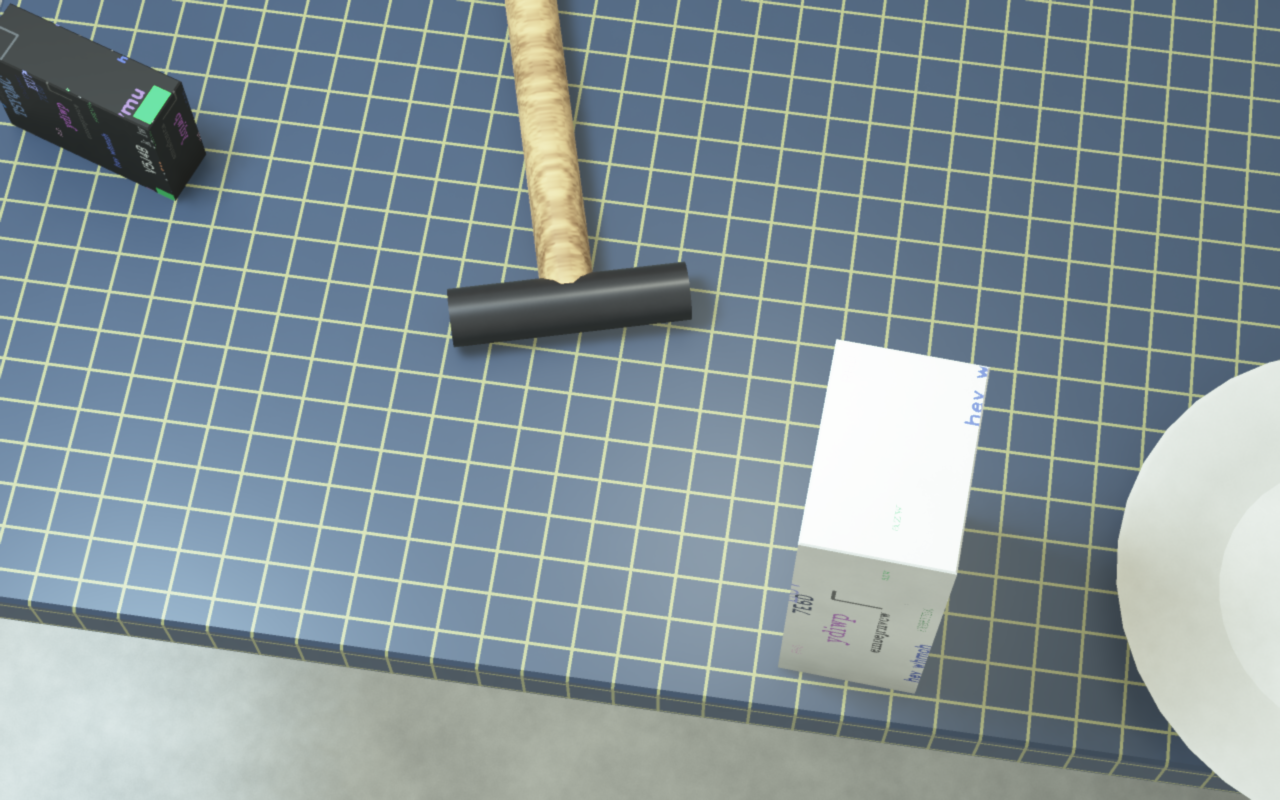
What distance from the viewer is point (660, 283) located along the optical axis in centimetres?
110.5

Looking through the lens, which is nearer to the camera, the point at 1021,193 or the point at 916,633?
the point at 916,633

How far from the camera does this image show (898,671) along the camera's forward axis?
103.1 centimetres

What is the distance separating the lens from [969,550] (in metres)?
1.082

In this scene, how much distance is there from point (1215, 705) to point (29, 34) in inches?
23.92

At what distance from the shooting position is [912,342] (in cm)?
112.2

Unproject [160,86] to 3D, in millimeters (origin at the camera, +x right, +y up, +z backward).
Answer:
(-217, 142, -1098)

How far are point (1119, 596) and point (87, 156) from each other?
0.522 metres

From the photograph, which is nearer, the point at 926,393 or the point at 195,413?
the point at 926,393

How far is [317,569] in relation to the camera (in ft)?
3.542

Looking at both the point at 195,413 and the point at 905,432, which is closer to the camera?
the point at 905,432

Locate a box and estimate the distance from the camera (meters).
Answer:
(97, 103), 1.094 meters

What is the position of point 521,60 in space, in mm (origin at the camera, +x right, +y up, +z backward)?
(-56, 162, -1156)

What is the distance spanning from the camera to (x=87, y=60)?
1103 millimetres

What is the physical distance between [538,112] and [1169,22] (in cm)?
31.5

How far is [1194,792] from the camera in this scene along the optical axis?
68.28 inches

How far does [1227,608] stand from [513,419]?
0.329 meters

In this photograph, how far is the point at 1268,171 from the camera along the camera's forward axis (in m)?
1.157
